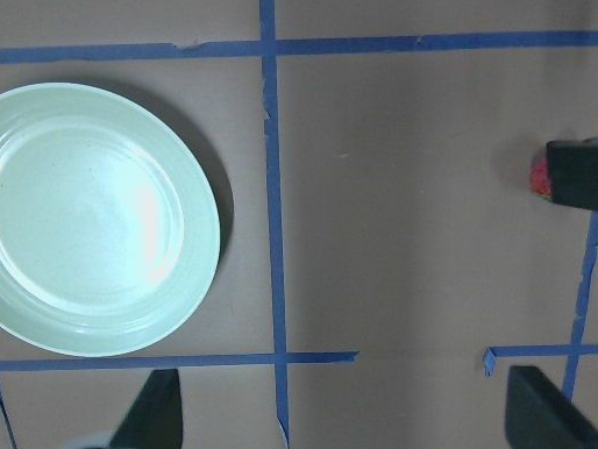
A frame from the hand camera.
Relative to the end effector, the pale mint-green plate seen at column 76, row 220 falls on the left.
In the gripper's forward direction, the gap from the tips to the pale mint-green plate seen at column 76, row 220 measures 23.9 centimeters.
